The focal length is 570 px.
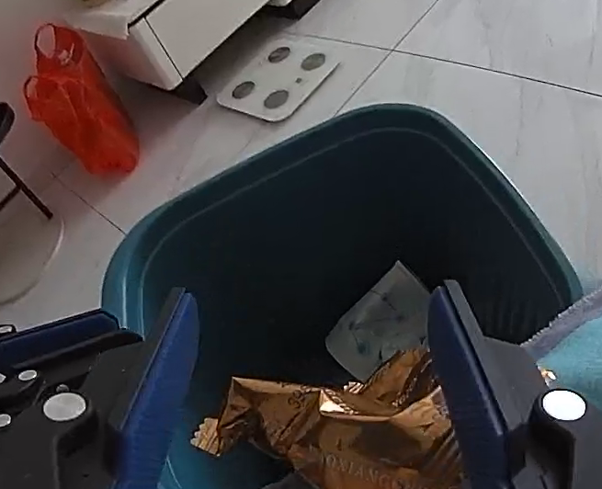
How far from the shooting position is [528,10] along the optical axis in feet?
4.464

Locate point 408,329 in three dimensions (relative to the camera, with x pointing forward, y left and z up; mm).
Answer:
(359, -69, -56)

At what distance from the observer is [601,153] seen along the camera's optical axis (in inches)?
40.32

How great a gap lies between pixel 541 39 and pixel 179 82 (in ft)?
3.331

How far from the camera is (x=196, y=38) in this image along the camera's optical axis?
1.518m

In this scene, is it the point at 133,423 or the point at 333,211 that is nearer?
the point at 133,423

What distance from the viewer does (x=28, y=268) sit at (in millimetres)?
1495

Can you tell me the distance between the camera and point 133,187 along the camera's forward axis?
1530 millimetres

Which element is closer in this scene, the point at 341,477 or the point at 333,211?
the point at 341,477

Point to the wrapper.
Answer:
[362,445]

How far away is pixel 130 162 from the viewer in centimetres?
158.6

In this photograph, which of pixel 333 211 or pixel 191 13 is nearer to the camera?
pixel 333 211

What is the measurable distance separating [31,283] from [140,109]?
676mm

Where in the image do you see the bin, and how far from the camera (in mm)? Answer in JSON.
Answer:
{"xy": [215, 233], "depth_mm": 328}

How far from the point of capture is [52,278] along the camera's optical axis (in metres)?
1.437

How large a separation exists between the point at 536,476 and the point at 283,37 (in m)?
1.762

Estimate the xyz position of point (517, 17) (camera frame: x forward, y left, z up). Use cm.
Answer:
(136.1, -59.1, 59.9)

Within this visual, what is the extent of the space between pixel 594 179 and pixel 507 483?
42.68 inches

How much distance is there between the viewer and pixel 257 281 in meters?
0.355
